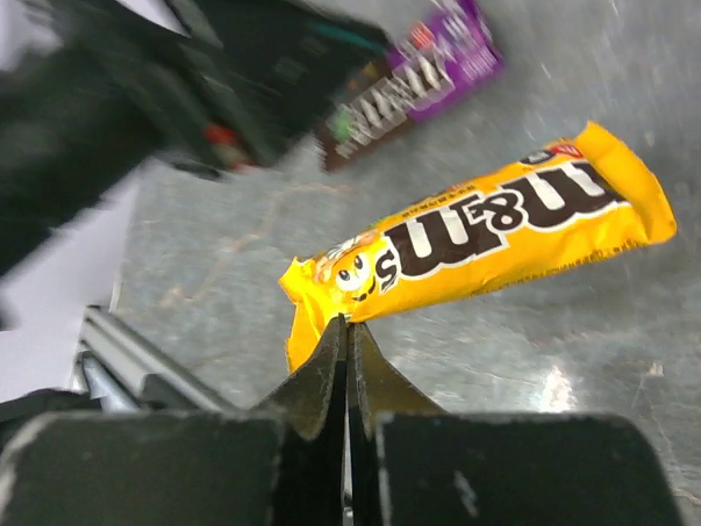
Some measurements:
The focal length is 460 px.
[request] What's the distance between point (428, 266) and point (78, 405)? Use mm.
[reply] Roughly 286 millimetres in a straight line.
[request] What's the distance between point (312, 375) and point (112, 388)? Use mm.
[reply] Roughly 488 millimetres in a straight line.
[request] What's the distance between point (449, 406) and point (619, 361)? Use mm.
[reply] Roughly 84 millimetres in a straight line.
